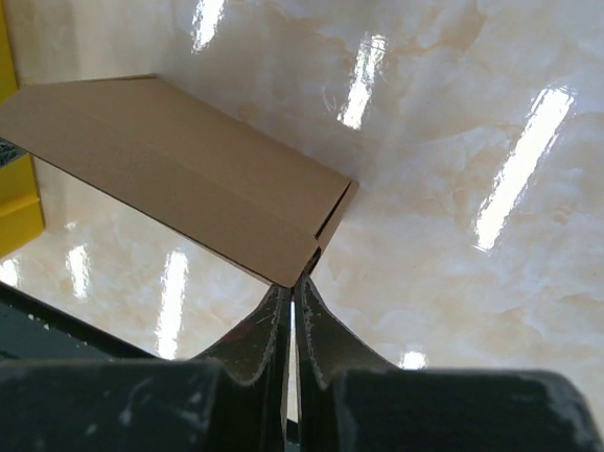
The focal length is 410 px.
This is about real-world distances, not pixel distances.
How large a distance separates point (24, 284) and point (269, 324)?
32.8cm

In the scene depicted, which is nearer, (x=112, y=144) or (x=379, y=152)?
(x=112, y=144)

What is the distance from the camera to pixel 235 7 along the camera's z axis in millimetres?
201

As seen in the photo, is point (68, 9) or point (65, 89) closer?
point (65, 89)

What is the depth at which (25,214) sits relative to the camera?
0.28 metres

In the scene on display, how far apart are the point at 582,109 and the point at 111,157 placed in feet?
0.63

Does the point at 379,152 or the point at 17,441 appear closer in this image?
the point at 17,441

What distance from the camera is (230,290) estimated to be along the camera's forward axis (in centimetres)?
27.4

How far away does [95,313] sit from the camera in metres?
0.32

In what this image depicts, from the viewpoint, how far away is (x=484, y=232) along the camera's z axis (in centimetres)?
20.9

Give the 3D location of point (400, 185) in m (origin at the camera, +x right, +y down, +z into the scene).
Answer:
(0.051, -0.021, 0.212)

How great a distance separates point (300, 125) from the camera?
0.21m

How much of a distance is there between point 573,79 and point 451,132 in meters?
0.05

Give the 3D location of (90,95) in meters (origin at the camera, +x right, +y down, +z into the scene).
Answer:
(-0.087, -0.054, 0.167)

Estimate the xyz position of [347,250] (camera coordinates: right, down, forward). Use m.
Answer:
(0.026, 0.014, 0.236)

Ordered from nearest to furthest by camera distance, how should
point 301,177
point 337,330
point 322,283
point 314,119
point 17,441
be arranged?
point 17,441 < point 337,330 < point 301,177 < point 314,119 < point 322,283

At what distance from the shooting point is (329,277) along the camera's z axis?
24.7cm

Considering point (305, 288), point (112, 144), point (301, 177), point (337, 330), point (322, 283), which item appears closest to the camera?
point (337, 330)

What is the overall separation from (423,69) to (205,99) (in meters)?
0.12

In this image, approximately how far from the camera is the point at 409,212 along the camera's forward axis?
0.711ft

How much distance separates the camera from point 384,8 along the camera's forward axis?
183 millimetres

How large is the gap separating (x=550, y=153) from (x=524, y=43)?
0.05m
